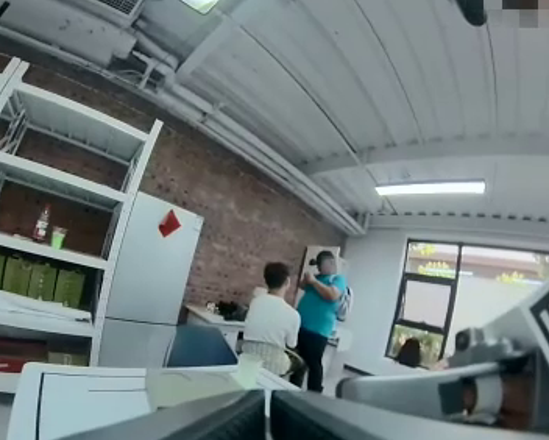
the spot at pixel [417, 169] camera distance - 282 centimetres
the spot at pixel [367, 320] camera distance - 393 centimetres
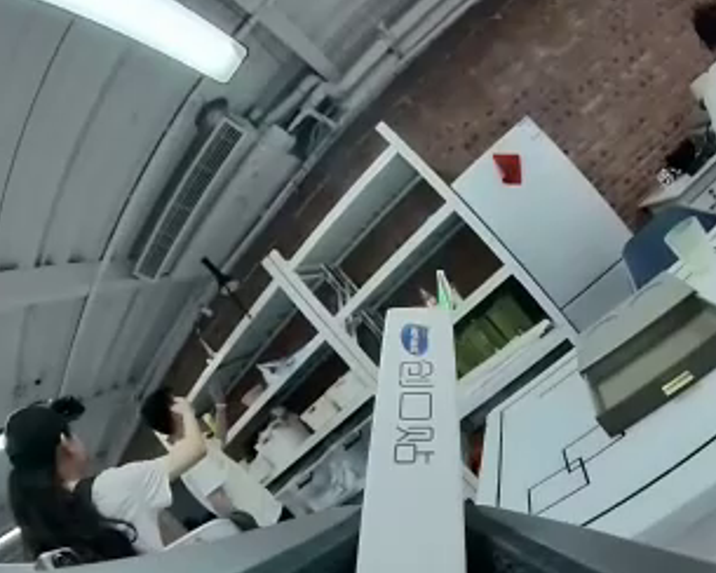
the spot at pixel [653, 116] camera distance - 176 centimetres
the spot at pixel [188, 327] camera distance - 342 centimetres
